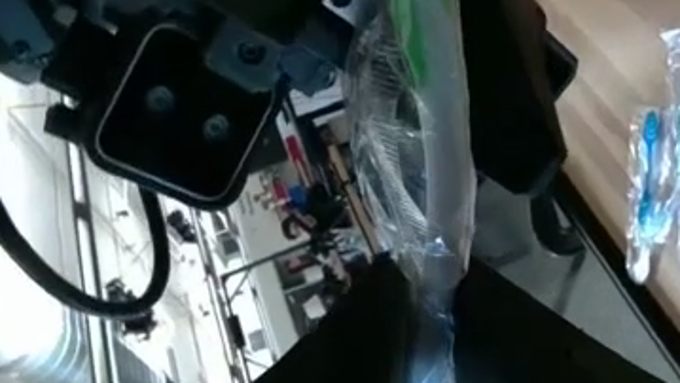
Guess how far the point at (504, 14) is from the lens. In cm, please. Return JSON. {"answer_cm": 14.9}
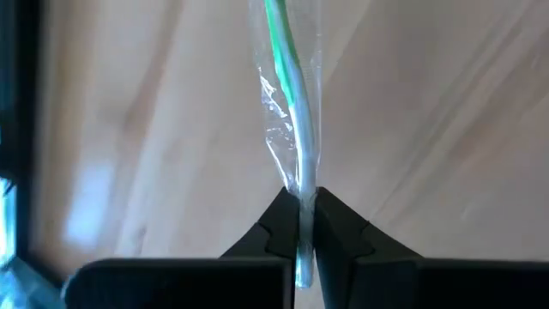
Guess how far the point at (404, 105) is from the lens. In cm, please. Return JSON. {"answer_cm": 12.2}
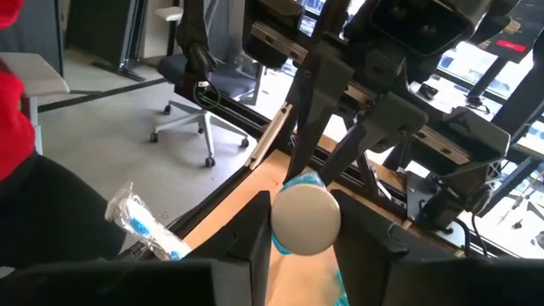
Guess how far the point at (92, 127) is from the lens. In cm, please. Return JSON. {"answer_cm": 174.1}
